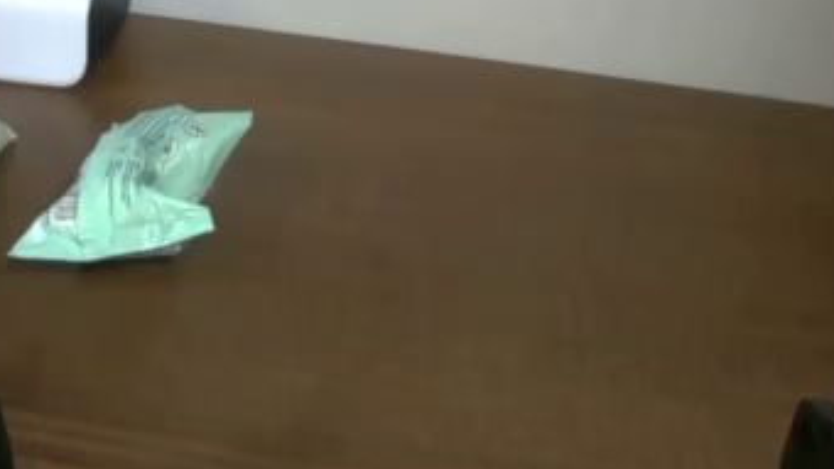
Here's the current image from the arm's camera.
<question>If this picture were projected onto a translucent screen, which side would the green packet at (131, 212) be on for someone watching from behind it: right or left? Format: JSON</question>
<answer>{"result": "right"}</answer>
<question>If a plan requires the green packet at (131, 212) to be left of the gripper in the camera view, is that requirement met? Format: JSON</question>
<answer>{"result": "yes"}</answer>
